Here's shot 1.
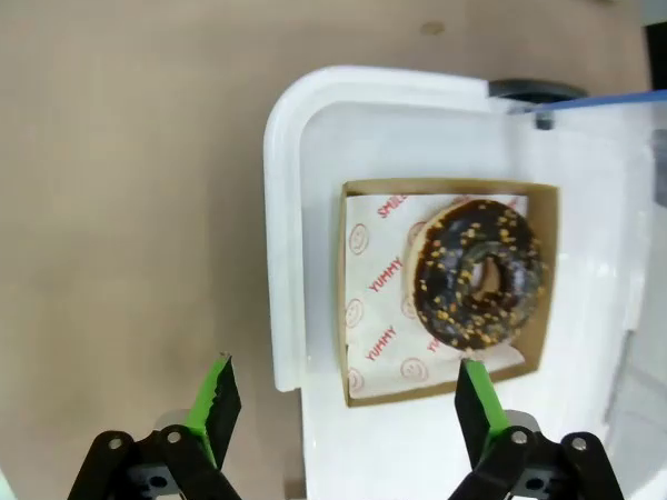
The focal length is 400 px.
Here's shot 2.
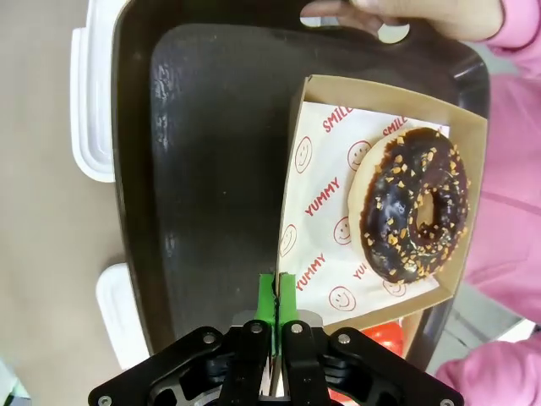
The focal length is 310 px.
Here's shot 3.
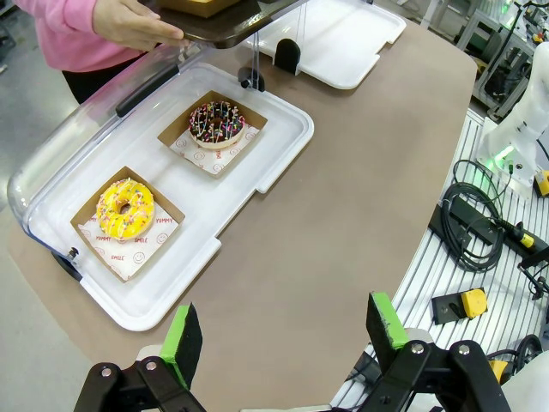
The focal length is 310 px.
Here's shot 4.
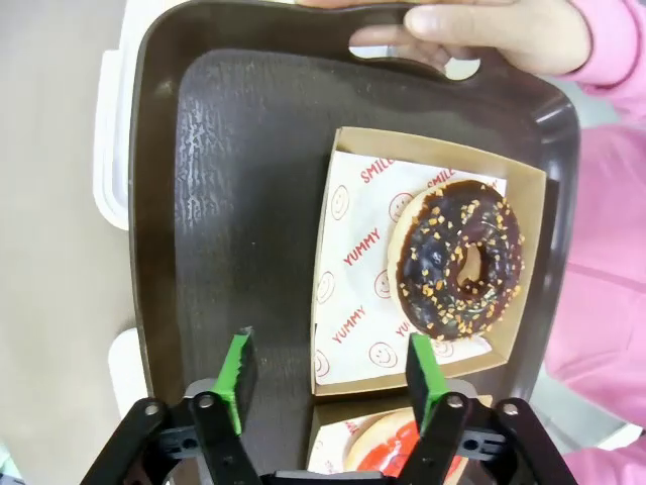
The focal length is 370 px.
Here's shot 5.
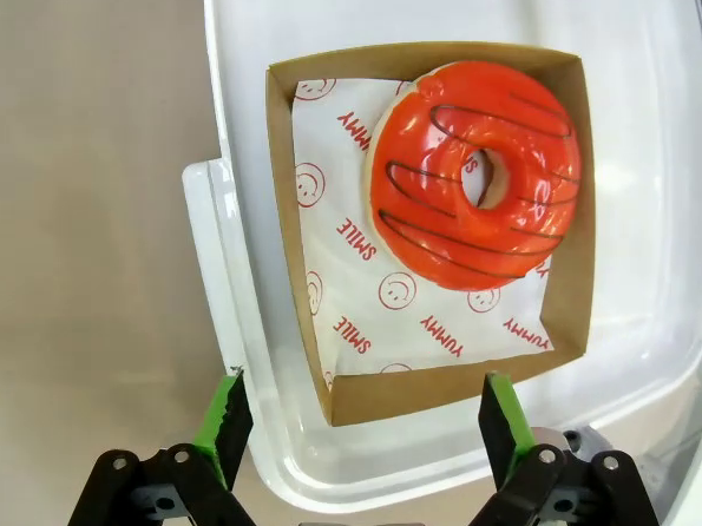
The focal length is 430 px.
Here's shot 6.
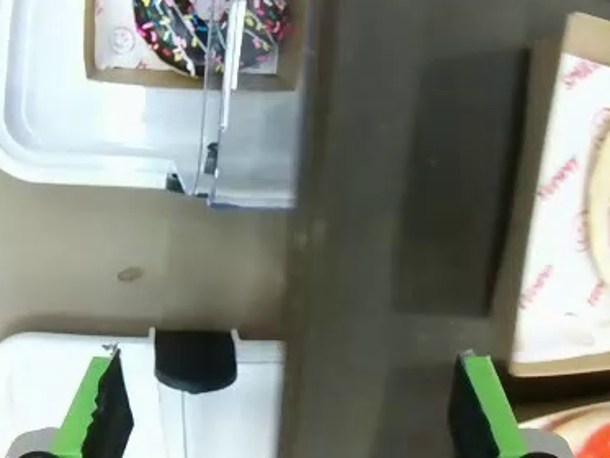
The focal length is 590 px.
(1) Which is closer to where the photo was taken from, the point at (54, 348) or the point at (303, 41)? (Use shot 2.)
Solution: The point at (303, 41) is closer to the camera.
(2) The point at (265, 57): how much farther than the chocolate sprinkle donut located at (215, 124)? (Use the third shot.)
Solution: The point at (265, 57) is farther by 14.8 cm.
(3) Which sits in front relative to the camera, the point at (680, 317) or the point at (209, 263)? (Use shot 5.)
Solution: The nearer one is the point at (209, 263).
